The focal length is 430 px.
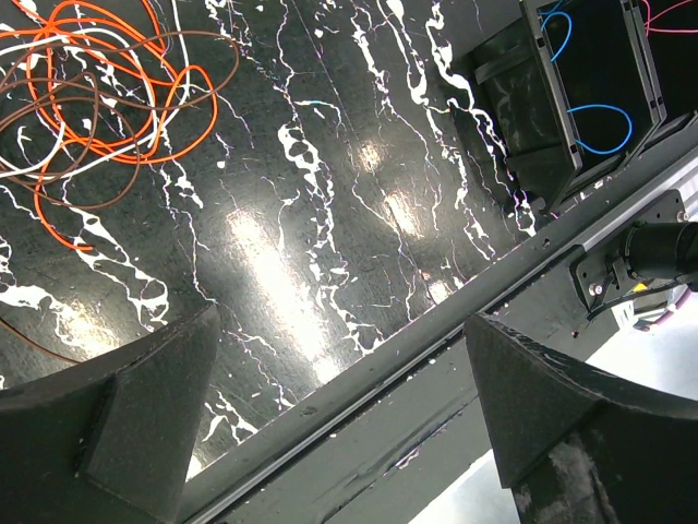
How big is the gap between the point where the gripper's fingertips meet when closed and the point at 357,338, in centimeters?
22.6

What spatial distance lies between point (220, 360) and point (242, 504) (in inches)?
4.69

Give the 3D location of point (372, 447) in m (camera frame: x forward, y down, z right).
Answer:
(0.378, 0.161, 0.020)

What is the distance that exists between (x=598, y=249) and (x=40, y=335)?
0.522m

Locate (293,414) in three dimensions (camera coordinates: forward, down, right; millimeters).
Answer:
(355, 124, -47)

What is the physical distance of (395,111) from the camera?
375 mm

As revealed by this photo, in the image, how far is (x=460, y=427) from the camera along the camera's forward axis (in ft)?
1.353

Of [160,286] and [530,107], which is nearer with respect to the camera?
[160,286]

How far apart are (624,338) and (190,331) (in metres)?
0.538

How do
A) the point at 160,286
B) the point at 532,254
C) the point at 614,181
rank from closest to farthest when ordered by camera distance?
the point at 160,286
the point at 532,254
the point at 614,181

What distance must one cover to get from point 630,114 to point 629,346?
10.75 inches

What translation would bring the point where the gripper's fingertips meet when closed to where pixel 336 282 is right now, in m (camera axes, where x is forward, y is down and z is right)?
(0.212, -0.006, -0.010)

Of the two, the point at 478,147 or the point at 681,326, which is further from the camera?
the point at 681,326

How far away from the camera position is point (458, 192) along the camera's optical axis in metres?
0.405

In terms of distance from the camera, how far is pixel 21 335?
0.906 feet

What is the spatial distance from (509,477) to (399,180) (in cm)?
29.9

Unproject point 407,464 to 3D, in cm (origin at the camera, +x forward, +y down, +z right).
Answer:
(39.1, 18.3, 5.2)

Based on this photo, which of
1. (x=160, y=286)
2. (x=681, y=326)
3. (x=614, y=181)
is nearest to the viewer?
(x=160, y=286)

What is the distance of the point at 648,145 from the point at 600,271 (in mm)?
145

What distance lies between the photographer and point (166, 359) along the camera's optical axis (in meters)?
0.101

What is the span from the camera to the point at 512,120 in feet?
1.308

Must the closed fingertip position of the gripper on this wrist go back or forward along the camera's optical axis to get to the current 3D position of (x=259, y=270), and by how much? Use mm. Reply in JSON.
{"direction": "forward", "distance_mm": 186}

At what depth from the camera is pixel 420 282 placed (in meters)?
0.393

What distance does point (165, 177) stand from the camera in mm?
306

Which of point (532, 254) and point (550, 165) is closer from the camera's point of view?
point (550, 165)

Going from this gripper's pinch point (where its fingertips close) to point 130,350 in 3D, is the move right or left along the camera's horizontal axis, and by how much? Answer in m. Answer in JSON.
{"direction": "left", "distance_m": 0.050}

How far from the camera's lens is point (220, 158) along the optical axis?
32.1 cm
